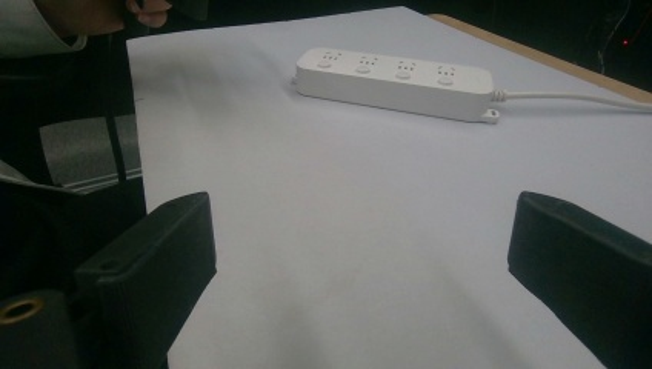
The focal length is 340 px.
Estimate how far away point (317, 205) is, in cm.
23.7
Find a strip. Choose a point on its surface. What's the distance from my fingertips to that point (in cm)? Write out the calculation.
Where the fingertips would meet: at (351, 203), depth ≈ 11.2 cm
Strip: at (395, 80), depth ≈ 32.9 cm
Forward = object depth − fingertip depth = 32.9 − 11.2 = 21.7 cm
Right of the fingertips ≈ 6.1 cm
Down from the fingertips ≈ -10.8 cm
Total distance = √(forward² + right² + down²) = √(21.7² + 6.1² + (-10.8)²) = 25.0 cm
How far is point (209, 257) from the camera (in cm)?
9.2
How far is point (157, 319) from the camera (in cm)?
6.8
